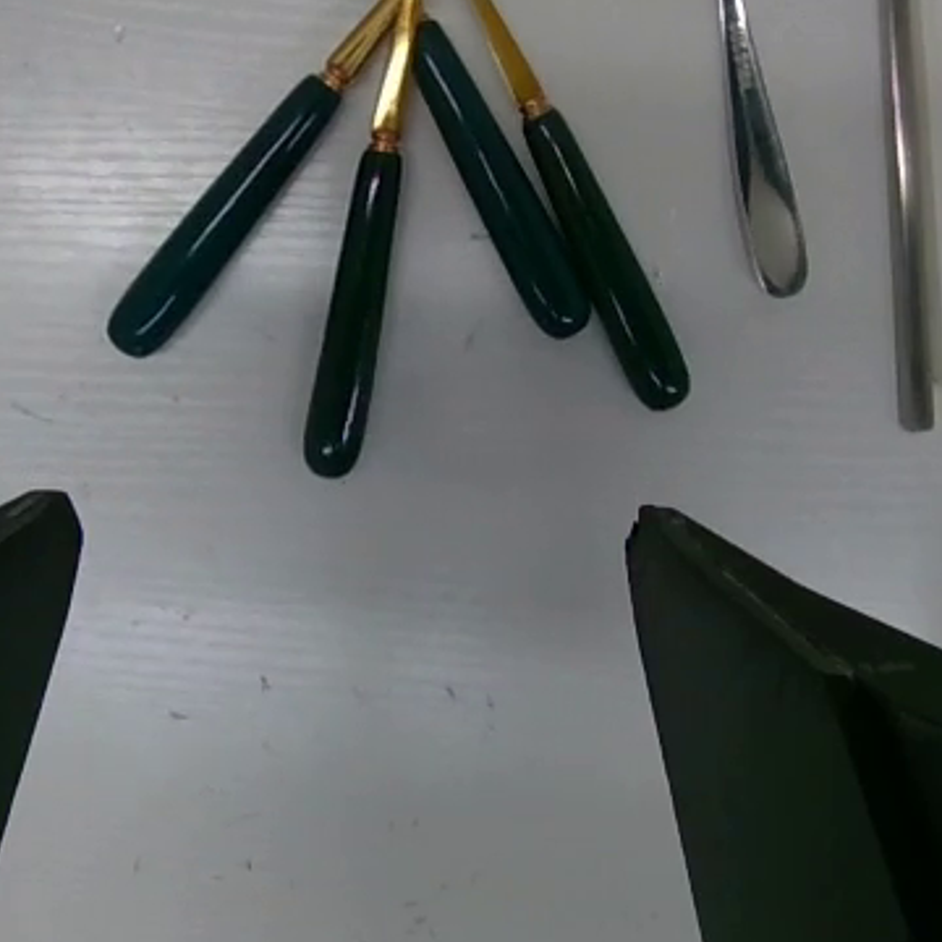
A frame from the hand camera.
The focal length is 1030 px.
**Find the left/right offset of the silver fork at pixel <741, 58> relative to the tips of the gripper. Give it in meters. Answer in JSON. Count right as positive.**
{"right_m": 0.092}

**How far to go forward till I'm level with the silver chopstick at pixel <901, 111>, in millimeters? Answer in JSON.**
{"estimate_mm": 138}

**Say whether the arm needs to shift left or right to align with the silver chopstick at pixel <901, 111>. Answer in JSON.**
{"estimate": "right"}

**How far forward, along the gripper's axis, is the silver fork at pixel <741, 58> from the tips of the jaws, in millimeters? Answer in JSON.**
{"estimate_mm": 145}

